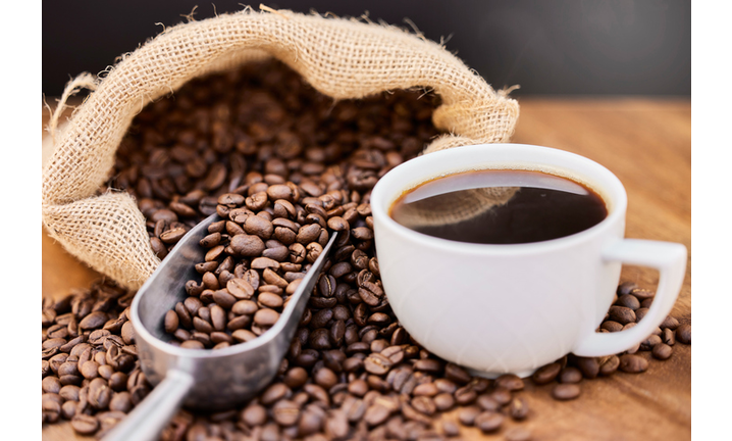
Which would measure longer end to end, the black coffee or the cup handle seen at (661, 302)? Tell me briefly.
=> The black coffee.
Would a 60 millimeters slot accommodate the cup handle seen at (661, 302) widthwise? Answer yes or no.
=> Yes
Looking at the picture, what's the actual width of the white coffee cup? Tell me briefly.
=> Just about 101 millimeters.
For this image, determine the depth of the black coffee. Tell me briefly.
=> 306 millimeters from the camera.
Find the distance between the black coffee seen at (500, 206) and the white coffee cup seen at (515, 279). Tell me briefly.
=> Somewhere around 56 millimeters.
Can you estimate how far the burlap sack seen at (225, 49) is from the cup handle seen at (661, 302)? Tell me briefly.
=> Best guess: 209 millimeters.
